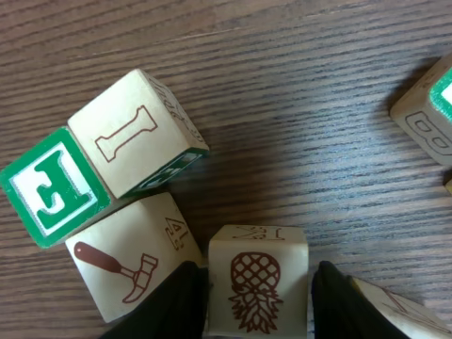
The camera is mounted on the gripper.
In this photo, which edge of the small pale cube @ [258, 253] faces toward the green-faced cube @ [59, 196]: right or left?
left
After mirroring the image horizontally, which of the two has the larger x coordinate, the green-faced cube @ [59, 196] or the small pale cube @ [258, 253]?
the green-faced cube
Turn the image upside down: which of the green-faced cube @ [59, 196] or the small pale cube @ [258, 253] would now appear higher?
the small pale cube
